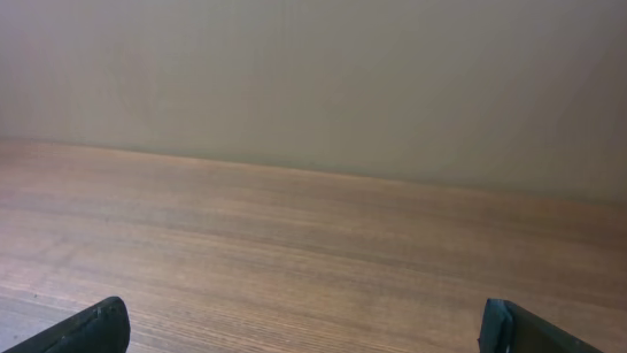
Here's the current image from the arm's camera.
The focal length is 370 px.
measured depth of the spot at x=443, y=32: 53.6 cm
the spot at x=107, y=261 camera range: 41.6 cm
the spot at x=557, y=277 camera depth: 40.0 cm
